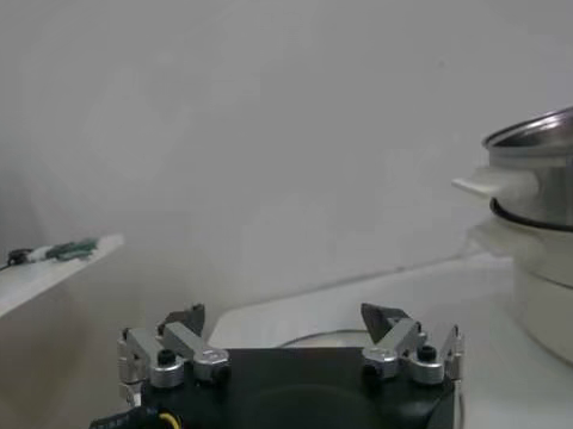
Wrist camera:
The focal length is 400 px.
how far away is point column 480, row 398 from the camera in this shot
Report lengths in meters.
That's 0.371 meters.
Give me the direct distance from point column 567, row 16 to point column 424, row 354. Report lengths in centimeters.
That's roughly 67.6 centimeters.
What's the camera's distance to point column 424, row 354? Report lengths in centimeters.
Estimated at 15.5 centimeters.
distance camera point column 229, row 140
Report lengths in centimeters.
Depth: 67.8 centimeters.
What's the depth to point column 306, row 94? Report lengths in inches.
Looks like 25.8 inches.
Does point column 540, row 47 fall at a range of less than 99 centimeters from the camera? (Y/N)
Y
